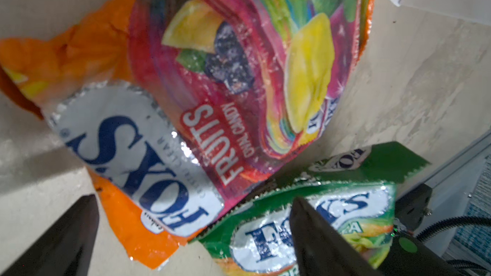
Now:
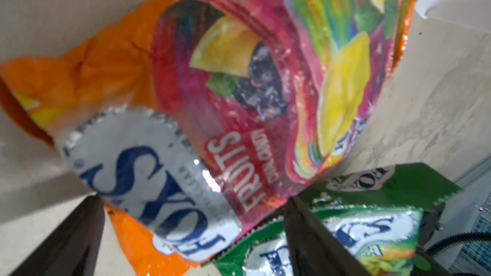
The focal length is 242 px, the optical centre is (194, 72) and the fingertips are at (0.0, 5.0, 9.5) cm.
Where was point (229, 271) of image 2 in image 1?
[217, 250]
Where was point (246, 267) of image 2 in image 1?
[233, 245]
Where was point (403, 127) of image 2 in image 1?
[384, 113]
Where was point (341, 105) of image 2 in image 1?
[307, 83]
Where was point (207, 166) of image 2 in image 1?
[184, 138]
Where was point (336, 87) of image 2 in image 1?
[299, 64]
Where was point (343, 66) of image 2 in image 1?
[305, 44]
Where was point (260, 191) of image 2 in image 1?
[237, 165]
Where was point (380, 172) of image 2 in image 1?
[358, 152]
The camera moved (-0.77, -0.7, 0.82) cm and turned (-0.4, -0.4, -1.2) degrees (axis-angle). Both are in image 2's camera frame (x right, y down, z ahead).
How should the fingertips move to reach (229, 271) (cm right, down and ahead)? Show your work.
In image 1: (217, 250)
Lens distortion: small
Corrected for the turn = (217, 250) rotated by (0.4, 0.4, 1.2) degrees = (215, 248)
Parallax in y = 248 − 271 = -23 px
Pixels from centre = 248 − 72 = 176 px
Depth = (focal length × move down − pixels from centre × move ahead) / parallax = (242 × (-0.7) − 176 × 0.82) / (-23) = (-169.4 − 144.32) / (-23) = -313.72 / (-23) = 13.6 cm
Right of the camera ≈ 2.0 cm
Down from the camera ≈ 10.5 cm
Offset = (right, down, depth) − fingertips = (2.0, 10.5, 13.6) − (0.0, 5.0, 9.5) = (2.0, 5.5, 4.1) cm
Would the fingertips close on that exact spot? no
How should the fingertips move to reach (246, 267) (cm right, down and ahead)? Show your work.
In image 1: (233, 245)
Lens distortion: small, but non-square pixels can throw off triangulation
Depth by eye ≈ 13.4 cm
Right of the camera ≈ 2.9 cm
Down from the camera ≈ 10.1 cm
Offset = (right, down, depth) − fingertips = (2.9, 10.1, 13.4) − (0.0, 5.0, 9.5) = (2.9, 5.1, 3.9) cm
Would the fingertips close on that exact spot? no
